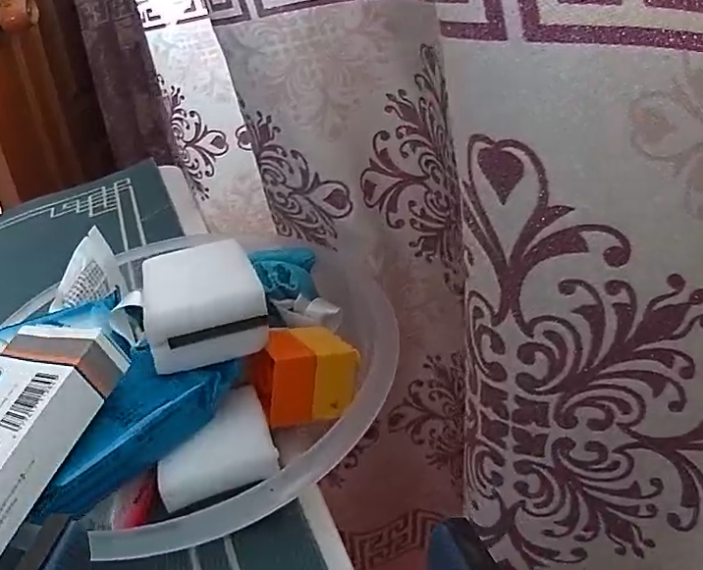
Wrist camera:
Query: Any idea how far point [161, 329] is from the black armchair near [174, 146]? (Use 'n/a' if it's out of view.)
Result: n/a
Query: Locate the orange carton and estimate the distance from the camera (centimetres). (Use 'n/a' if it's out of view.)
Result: [312, 373], 24.9 centimeters
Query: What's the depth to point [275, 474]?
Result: Roughly 21.5 centimeters.
